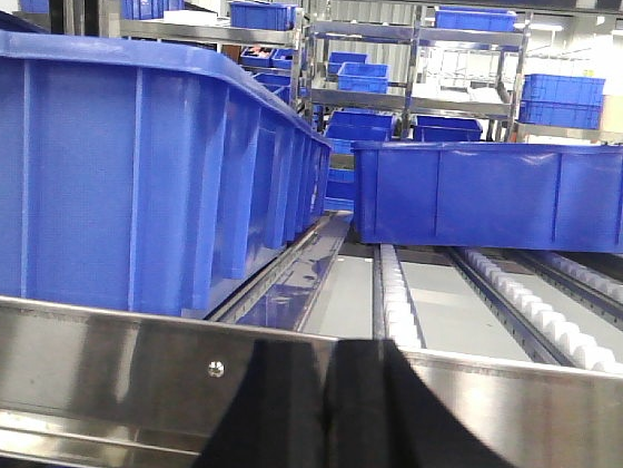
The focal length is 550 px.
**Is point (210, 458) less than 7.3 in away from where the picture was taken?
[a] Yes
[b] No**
[a]

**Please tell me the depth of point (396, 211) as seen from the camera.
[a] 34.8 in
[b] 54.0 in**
[a]

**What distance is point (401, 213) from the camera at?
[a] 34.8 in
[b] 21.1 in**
[a]

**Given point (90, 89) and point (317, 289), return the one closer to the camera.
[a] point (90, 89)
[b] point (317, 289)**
[a]

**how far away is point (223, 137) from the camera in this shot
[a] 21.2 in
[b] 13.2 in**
[b]

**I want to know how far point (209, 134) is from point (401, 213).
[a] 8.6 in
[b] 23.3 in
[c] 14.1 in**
[b]

